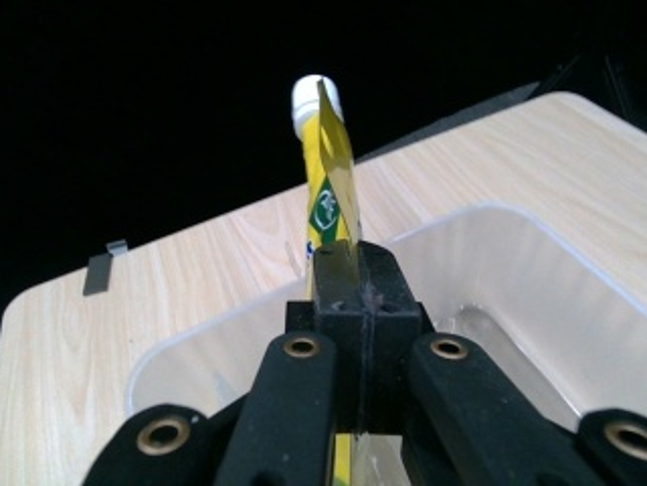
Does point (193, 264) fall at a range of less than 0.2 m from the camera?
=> No
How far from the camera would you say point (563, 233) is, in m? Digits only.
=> 0.356
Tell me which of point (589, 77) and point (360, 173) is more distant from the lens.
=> point (589, 77)
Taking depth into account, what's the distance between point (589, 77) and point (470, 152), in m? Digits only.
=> 1.060
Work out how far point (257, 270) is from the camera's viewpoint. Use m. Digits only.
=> 0.369
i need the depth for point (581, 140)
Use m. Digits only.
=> 0.427
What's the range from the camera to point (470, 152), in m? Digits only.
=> 0.435
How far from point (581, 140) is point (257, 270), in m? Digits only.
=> 0.329
